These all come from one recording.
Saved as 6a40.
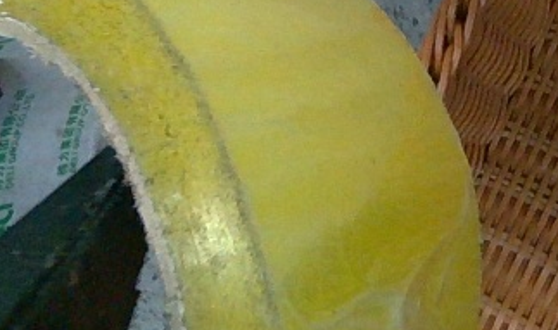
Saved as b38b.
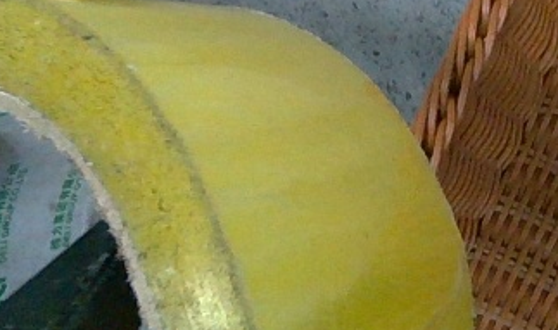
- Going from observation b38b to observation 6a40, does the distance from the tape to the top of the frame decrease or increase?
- Decrease.
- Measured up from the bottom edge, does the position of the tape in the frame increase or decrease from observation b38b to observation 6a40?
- Increase.
